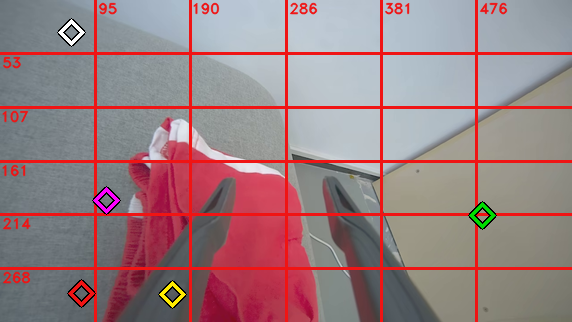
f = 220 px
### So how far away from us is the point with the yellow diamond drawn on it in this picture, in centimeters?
5.7

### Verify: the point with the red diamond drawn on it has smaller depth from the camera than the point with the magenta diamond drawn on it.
Yes.

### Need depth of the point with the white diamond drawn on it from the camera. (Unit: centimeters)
19.8

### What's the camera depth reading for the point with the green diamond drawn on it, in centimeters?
65.2

